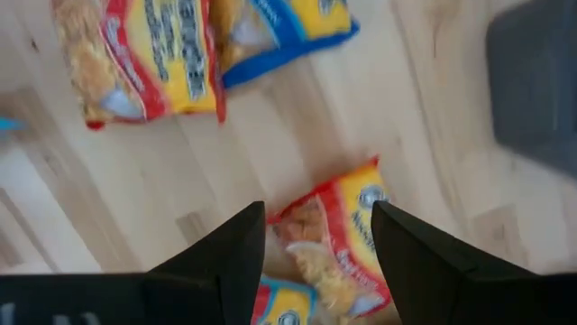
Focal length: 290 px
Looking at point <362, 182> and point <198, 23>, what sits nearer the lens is point <198, 23>.
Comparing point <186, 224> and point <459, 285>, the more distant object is point <186, 224>.
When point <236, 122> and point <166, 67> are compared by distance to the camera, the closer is point <166, 67>.
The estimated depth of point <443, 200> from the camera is 11.0 in.
